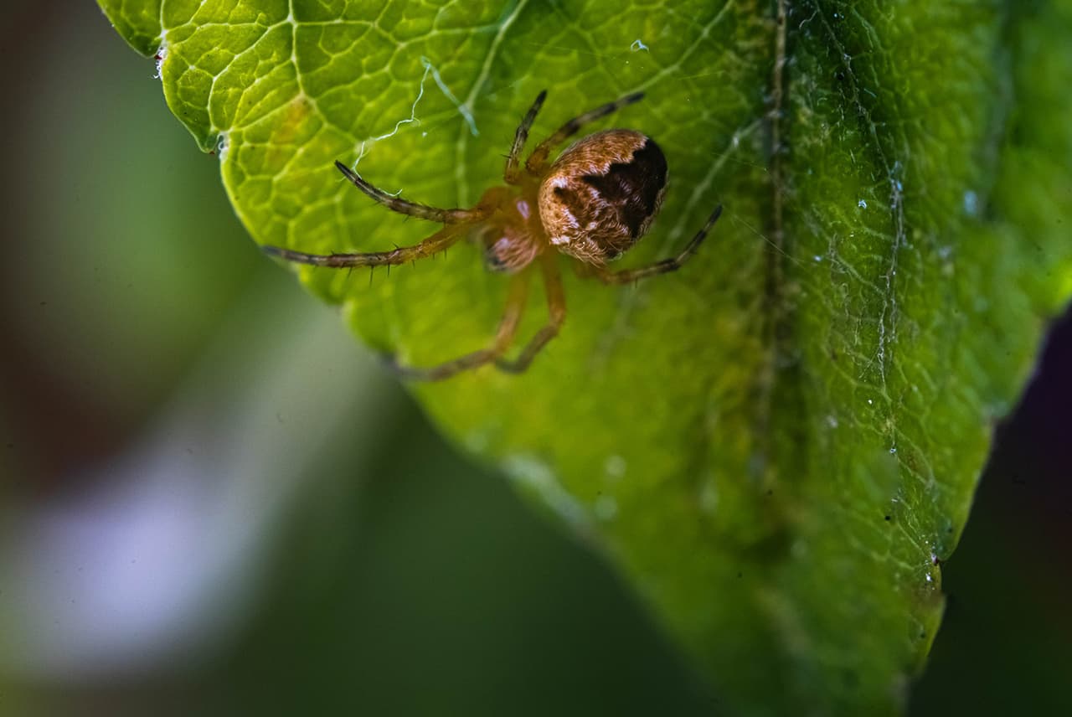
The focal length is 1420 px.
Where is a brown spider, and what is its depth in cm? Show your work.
Location: (523, 234)
Edge pixels: (272, 254), (665, 171)
Size in pixels = √((665 - 272)² + (254 - 171)²) = 402 px
True size ≈ 1.2 cm
Depth = focal length · true size / size in pixels = 1420 · 1.2 / 402 = 4.2 cm
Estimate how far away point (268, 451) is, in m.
0.054
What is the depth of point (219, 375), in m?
0.054
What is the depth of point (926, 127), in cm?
3.5
